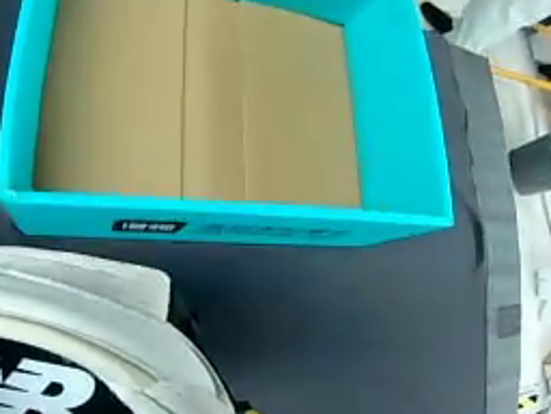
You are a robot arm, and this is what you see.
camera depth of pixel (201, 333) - 16.5 inches
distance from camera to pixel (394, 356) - 20.0 inches
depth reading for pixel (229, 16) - 19.5 inches
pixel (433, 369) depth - 20.9 inches
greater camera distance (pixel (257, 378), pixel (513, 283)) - pixel (513, 283)
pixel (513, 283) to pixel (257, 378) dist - 17.4 inches
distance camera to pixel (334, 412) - 18.2 inches
